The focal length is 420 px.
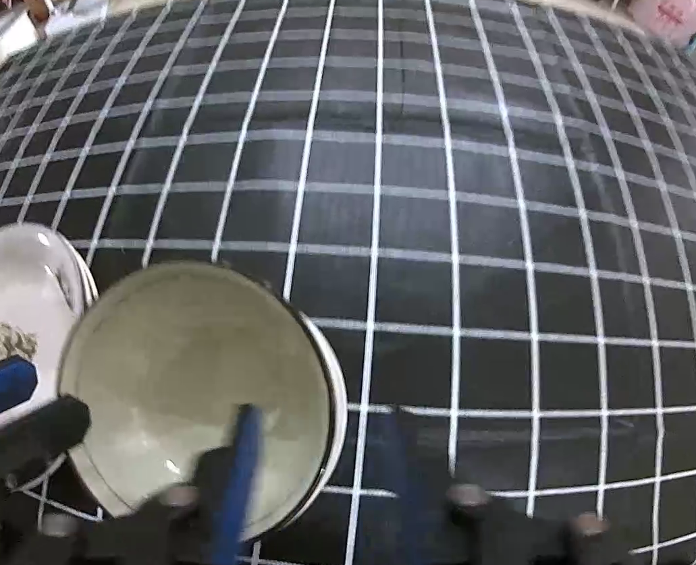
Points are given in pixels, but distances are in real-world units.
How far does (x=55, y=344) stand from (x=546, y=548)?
0.881 ft

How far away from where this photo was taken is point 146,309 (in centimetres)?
14.5

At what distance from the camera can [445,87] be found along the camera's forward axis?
0.313 m

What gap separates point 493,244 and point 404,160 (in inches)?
3.38

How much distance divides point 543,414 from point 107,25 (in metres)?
0.613

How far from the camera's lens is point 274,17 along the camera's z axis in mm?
361

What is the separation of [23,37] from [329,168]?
1689mm

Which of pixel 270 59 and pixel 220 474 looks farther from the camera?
pixel 270 59

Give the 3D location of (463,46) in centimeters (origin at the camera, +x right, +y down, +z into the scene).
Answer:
(11.3, -22.6, 33.7)

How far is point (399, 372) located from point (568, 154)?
224 millimetres

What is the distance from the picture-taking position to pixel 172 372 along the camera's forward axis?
15.1 centimetres

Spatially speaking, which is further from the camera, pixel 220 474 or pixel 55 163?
pixel 55 163

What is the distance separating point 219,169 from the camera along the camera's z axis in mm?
283

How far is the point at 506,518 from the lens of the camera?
6.8cm

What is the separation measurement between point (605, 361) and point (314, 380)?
19.7cm

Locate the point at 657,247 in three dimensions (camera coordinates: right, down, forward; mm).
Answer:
(244, -32, 256)

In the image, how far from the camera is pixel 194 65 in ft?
1.097

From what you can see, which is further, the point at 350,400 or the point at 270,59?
the point at 270,59

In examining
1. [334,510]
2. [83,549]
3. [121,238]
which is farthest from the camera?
[121,238]

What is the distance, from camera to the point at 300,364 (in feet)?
0.480

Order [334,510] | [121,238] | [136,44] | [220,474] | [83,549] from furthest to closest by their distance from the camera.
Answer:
[136,44] > [121,238] > [334,510] > [220,474] > [83,549]

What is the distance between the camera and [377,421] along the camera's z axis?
0.710ft

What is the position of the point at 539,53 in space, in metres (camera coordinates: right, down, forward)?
(0.196, -0.234, 0.339)
